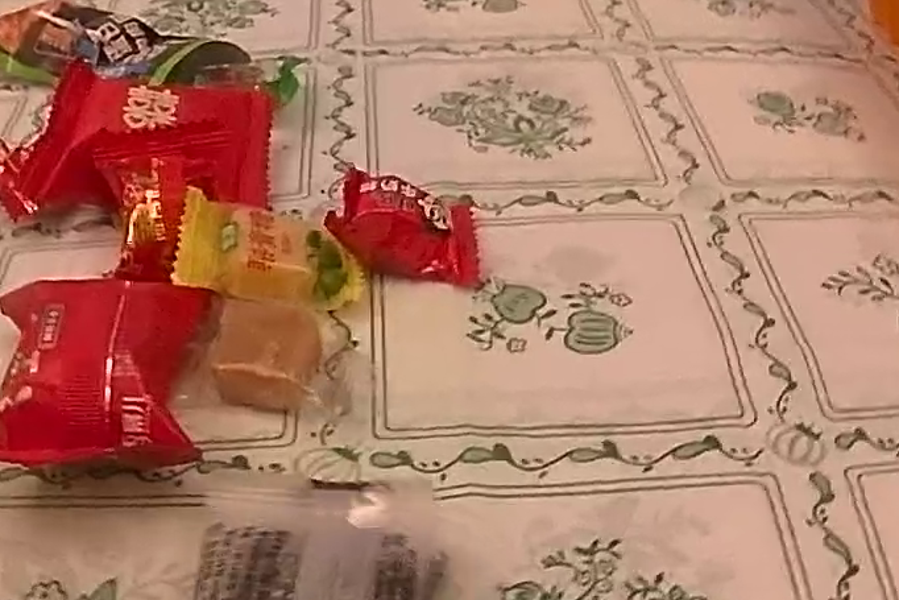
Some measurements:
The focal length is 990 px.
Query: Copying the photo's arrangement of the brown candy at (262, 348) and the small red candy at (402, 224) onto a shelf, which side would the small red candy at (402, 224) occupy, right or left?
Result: right
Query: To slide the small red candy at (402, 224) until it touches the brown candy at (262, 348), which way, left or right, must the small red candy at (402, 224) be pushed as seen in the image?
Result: left
